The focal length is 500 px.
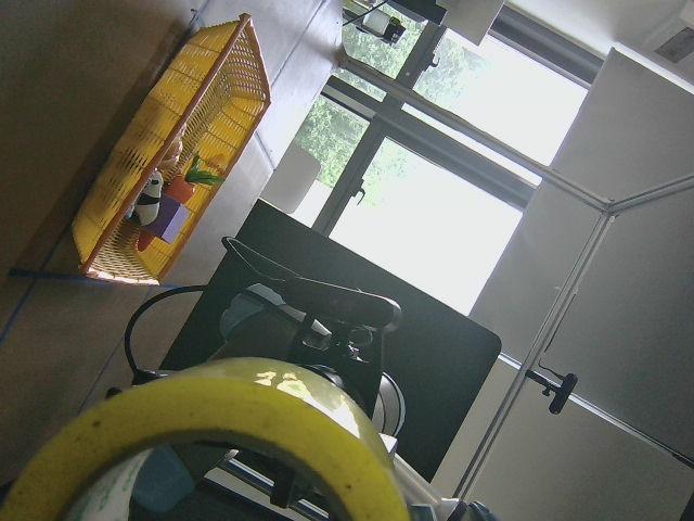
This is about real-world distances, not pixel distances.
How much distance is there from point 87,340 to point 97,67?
0.517m

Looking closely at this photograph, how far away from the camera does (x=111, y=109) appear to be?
1.993ft

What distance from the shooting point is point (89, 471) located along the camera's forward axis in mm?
117

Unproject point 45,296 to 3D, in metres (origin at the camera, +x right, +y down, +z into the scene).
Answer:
(-0.411, 0.045, 0.685)

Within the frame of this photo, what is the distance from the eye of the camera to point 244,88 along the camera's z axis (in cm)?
87.9

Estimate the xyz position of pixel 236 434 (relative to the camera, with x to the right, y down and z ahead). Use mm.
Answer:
(-25, 39, 115)

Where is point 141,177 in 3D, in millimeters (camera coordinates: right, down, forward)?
(-255, -107, 626)

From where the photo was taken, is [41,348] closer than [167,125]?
No

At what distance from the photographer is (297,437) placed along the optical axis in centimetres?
11.5

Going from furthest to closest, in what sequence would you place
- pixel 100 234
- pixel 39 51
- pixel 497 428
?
pixel 497 428, pixel 100 234, pixel 39 51

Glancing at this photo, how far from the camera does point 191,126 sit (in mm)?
811

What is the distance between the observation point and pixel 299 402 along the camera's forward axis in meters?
0.116

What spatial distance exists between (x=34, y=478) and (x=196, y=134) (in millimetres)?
802

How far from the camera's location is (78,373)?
36.49 inches

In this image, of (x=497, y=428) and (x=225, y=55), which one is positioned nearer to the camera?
(x=225, y=55)

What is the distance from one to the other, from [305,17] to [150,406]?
1089 millimetres

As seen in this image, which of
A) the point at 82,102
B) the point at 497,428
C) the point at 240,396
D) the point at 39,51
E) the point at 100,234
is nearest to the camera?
the point at 240,396

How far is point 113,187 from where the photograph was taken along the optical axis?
64.1 centimetres

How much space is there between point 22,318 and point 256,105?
514 mm

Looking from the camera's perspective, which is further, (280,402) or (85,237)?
(85,237)

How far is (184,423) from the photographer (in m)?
0.115

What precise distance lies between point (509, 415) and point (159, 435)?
1525 millimetres

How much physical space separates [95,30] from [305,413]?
1.786 ft
